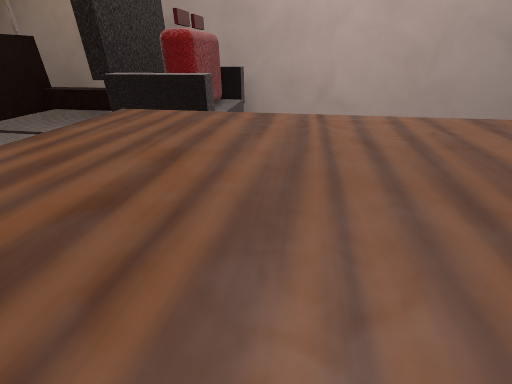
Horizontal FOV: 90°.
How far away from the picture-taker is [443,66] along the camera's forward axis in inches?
84.69

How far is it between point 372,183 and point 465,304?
0.10 meters

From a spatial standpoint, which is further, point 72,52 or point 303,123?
point 72,52

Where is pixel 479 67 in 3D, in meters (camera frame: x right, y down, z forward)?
(1.840, -1.025, 2.112)

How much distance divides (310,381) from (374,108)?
8.834ft

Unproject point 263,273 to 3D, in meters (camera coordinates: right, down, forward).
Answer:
(0.003, 0.036, 0.113)

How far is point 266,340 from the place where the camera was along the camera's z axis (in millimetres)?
87

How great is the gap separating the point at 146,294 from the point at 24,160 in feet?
0.75

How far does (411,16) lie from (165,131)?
8.350ft

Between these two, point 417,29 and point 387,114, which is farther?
point 387,114

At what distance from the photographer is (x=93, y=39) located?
1.44 metres

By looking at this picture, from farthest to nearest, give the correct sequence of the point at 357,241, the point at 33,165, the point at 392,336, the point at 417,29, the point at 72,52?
the point at 72,52 > the point at 417,29 > the point at 33,165 > the point at 357,241 > the point at 392,336

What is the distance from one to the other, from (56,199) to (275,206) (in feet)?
0.48

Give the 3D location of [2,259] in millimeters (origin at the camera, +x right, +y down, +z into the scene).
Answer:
(-121, 32, 122)

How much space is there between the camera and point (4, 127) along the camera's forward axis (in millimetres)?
1642

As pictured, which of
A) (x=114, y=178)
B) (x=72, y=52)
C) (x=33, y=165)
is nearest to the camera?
(x=114, y=178)

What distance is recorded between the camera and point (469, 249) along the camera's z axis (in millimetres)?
126

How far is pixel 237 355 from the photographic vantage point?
0.08m

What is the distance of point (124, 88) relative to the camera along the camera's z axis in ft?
4.75

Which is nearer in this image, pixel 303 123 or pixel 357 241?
pixel 357 241

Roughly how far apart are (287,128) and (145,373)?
11.71 inches

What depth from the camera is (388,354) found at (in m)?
0.08

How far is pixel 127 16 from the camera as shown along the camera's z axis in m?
1.62
